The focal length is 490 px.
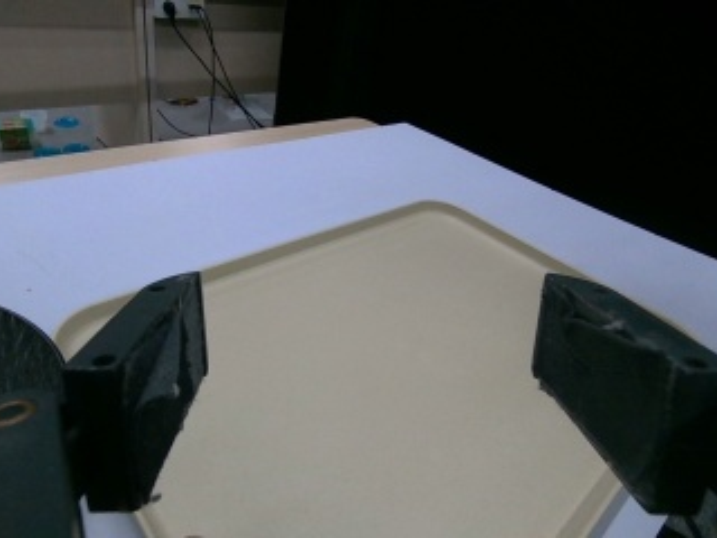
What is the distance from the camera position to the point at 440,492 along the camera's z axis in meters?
0.245

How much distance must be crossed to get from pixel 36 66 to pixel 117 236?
1106 millimetres

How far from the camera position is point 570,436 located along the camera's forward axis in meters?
0.296

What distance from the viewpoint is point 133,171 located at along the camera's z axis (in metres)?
0.469

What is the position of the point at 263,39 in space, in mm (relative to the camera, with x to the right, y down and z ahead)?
(-294, -707, 1470)

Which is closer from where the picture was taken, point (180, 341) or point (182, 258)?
point (180, 341)

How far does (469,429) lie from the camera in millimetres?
284

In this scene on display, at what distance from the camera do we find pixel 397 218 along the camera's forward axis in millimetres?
479

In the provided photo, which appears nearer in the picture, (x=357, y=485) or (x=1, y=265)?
(x=357, y=485)

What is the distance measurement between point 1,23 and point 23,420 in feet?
4.579

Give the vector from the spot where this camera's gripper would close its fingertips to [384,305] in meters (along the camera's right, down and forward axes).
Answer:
(0.015, 0.021, 0.253)

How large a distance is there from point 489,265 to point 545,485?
22.2 centimetres

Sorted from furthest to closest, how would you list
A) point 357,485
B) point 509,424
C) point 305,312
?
point 305,312, point 509,424, point 357,485

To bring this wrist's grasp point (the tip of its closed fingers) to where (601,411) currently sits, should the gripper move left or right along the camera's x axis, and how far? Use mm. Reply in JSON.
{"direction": "right", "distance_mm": 37}

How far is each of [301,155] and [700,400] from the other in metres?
0.550

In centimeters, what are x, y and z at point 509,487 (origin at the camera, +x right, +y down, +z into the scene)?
(7.8, 11.4, 25.7)

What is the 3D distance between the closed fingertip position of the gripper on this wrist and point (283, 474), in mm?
158

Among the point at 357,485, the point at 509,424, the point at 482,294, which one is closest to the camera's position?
the point at 357,485

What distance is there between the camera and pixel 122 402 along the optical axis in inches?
2.48

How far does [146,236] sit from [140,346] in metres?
0.344

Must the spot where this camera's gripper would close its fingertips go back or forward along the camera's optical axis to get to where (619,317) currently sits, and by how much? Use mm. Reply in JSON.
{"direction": "back", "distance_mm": 29}

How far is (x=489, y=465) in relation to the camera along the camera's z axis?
0.871 feet

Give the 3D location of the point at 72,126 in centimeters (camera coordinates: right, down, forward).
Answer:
(-118.5, -59.1, 193.2)

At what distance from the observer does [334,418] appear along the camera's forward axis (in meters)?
0.269

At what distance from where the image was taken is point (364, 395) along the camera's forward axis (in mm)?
288

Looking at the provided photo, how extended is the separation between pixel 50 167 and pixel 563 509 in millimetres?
580
